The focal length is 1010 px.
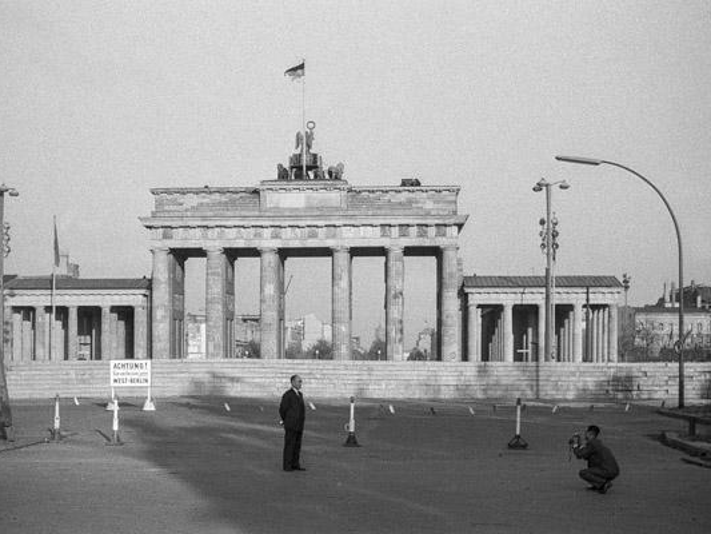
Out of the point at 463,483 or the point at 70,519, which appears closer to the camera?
the point at 70,519

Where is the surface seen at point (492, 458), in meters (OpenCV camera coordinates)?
(3.01, 4.19, 22.20)

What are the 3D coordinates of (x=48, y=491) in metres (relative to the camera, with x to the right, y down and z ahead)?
(-4.79, 3.51, 15.72)

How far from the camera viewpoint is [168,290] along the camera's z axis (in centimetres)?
7798

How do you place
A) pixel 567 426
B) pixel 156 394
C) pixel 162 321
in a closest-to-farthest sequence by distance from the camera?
pixel 567 426 < pixel 156 394 < pixel 162 321

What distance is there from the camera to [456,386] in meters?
54.5

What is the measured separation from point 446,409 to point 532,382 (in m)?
12.3

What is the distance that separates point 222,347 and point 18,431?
1862 inches

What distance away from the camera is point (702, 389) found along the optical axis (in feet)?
173

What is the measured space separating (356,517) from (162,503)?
9.85ft

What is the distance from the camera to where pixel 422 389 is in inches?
2138

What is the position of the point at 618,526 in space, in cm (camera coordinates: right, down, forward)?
(339, 334, 1309)

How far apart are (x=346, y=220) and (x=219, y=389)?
2569cm

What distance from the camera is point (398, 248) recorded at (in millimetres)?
77058

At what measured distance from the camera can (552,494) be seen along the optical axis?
53.2 ft

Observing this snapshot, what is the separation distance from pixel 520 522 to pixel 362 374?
4219cm

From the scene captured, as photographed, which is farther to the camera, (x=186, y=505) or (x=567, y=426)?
(x=567, y=426)

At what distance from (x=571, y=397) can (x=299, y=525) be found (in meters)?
41.7

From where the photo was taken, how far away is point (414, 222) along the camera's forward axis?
251 ft

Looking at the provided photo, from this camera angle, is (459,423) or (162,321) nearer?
(459,423)

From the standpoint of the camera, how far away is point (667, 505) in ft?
49.3

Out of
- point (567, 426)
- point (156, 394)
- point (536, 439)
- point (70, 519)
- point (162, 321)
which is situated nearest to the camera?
point (70, 519)

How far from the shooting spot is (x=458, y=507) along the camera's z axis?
572 inches
